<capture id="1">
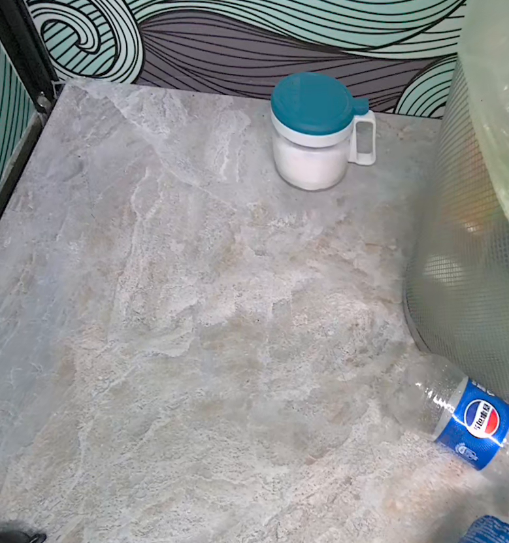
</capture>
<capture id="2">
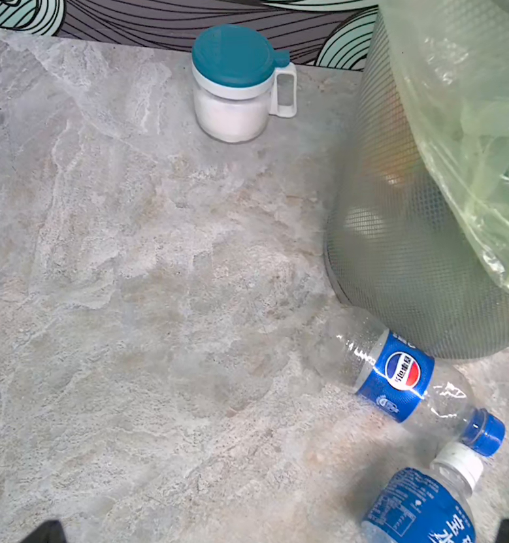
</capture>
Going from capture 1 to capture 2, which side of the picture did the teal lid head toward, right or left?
left
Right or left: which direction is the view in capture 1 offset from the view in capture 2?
left
